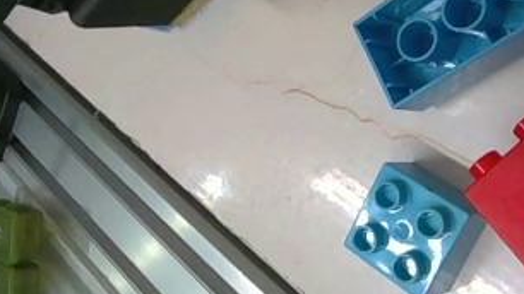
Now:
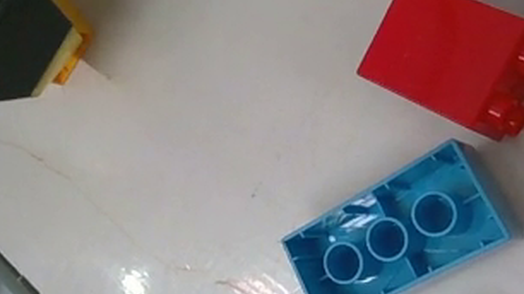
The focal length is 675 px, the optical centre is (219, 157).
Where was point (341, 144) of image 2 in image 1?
out of view
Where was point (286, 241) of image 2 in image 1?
[358, 25]
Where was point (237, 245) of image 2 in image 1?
[308, 51]
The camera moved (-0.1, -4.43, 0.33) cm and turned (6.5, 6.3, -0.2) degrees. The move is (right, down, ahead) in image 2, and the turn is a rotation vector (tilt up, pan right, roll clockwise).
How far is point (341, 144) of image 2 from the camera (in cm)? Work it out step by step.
Match in image 1: out of view, so can't triangulate
Depth by eye ≈ 23.4 cm
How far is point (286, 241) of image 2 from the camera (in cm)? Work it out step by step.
Match in image 1: (358, 25)
Lens distortion: small
Without the rotation = (358, 25) rotated by (-6.5, -6.3, 0.2) degrees = (281, 105)
Disparity in y = 105 − 241 = -136 px
Pixels from centre = 105 − 157 = -52 px
Depth = (focal length × move down − pixels from centre × move ahead) ÷ disparity = (675 × (-4.43) − (-52) × 0.33) ÷ (-136) = (-2990.25 − (-17.16)) ÷ (-136) = -2973.09 ÷ (-136) = 21.9 cm
